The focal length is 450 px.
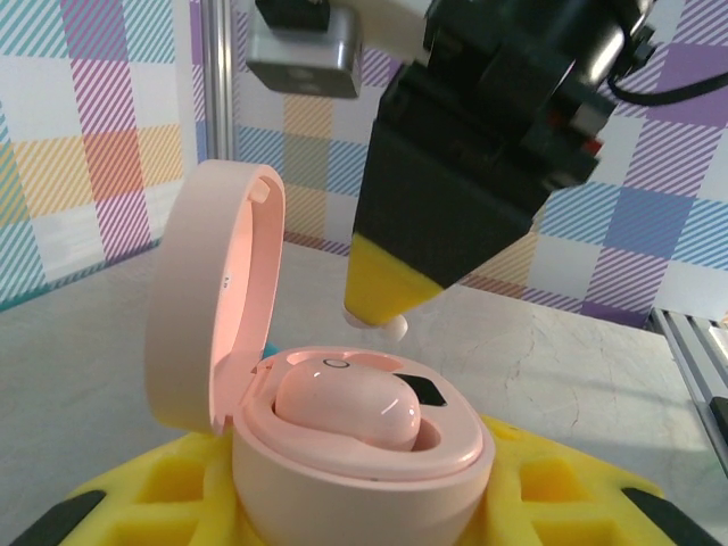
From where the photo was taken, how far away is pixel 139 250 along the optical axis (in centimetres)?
69.3

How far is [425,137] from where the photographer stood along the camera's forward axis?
139 millimetres

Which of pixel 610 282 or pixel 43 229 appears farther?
pixel 610 282

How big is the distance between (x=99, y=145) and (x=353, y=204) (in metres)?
0.383

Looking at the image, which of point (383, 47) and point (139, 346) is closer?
point (383, 47)

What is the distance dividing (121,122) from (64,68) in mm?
97

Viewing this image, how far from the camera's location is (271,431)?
0.058 meters

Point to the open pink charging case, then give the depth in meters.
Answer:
[381,458], 0.053 meters

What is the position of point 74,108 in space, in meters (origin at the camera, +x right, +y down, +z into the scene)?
(-0.350, -0.205, 0.547)

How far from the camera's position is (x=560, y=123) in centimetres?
13.0

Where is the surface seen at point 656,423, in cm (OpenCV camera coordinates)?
(28.2, 14.0, 41.6)

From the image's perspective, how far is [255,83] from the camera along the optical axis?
2.458ft

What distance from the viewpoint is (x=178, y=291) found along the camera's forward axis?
5.7 cm

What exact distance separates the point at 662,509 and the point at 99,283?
2.039 feet

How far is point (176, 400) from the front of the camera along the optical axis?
6.0 centimetres

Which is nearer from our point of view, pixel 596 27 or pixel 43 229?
pixel 596 27

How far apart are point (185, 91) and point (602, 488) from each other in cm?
79.5

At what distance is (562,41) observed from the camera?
135mm
